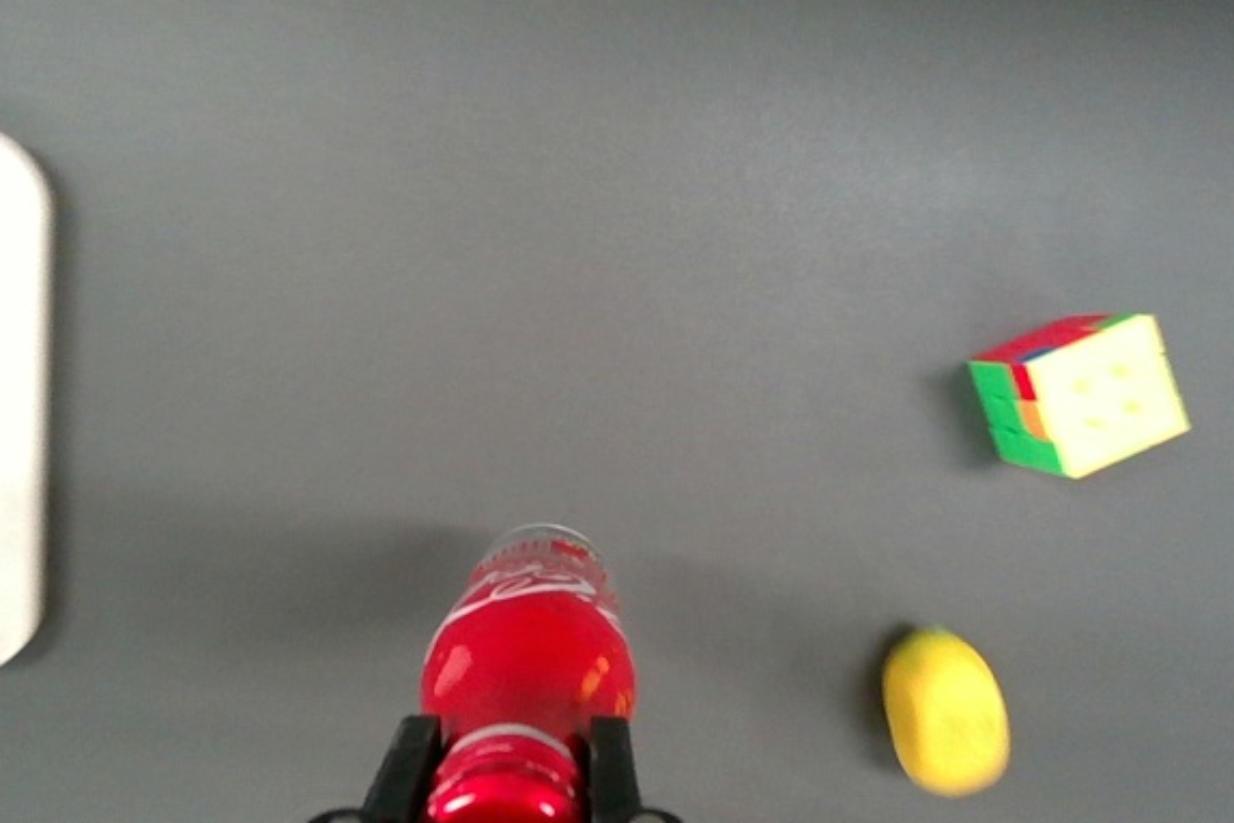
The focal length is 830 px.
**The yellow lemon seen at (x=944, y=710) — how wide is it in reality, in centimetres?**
approximately 5.4 centimetres

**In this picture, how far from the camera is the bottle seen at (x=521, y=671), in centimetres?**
approximately 16.5 centimetres

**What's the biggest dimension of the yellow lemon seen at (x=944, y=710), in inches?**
approximately 3.1 inches

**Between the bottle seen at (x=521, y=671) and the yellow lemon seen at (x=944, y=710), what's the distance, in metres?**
approximately 0.297 metres

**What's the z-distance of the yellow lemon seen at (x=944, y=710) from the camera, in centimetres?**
approximately 38.4 centimetres

